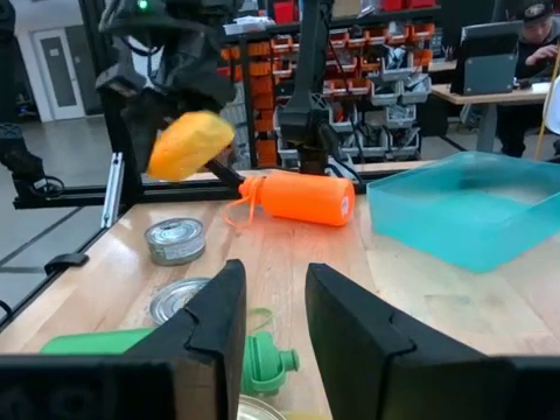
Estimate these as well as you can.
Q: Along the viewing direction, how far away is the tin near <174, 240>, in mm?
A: approximately 511 millimeters
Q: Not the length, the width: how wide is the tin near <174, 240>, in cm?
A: approximately 7.5 centimeters
